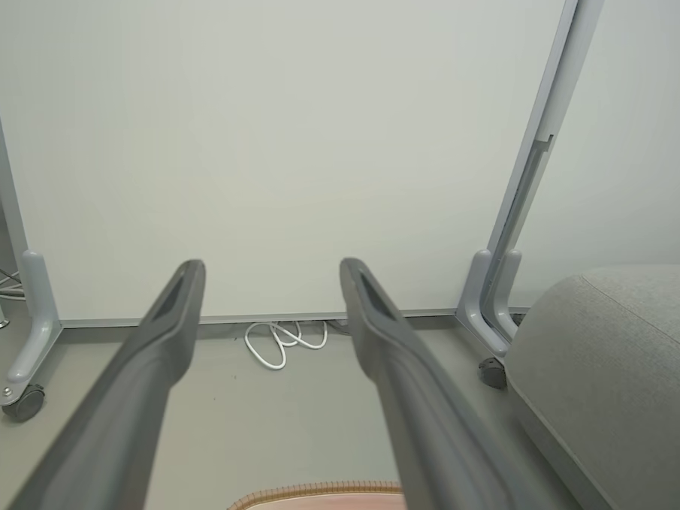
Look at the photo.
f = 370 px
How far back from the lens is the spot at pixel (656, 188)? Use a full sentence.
The spot at pixel (656, 188) has a depth from the camera of 92.0 centimeters.
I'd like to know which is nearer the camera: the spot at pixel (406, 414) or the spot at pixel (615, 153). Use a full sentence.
The spot at pixel (406, 414) and the spot at pixel (615, 153) differ in depth, and the closer of them is the spot at pixel (406, 414).
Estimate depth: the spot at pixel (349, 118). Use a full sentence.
The spot at pixel (349, 118) appears at a camera distance of 66.2 centimeters.
